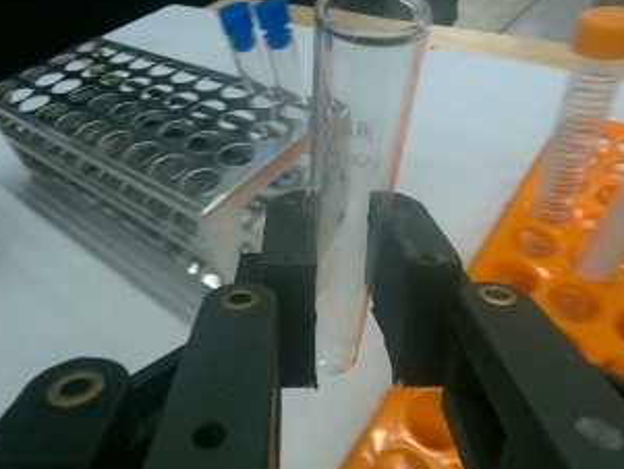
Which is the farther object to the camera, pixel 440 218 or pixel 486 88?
pixel 486 88

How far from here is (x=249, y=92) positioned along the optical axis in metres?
0.251

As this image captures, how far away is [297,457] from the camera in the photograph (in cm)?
18.5

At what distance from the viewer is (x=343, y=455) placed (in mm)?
184

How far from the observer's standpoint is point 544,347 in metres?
0.062

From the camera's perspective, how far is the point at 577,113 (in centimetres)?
16.4

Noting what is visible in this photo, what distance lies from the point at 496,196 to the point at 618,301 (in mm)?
130

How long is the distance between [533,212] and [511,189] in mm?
94

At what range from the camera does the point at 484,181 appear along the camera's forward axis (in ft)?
0.967

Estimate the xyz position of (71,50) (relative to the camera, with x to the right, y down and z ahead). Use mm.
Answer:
(-183, -140, 339)

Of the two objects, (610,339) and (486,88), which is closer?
(610,339)

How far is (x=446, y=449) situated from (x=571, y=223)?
0.115m

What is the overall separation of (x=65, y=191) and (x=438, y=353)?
33.2cm

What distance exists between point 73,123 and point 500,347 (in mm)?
270

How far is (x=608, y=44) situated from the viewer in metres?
0.144

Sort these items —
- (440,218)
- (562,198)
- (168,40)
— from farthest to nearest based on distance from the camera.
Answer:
(168,40) → (440,218) → (562,198)

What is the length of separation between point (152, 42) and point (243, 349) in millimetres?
562

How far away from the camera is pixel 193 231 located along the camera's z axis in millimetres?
212

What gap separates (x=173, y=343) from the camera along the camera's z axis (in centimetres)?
23.1

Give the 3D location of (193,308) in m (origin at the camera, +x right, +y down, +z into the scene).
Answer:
(-0.065, 0.040, 0.247)

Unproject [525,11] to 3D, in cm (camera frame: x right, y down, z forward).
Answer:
(102.4, -107.0, 215.5)

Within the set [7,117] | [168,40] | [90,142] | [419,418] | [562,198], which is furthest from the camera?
[168,40]

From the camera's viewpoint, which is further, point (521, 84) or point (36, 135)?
point (521, 84)
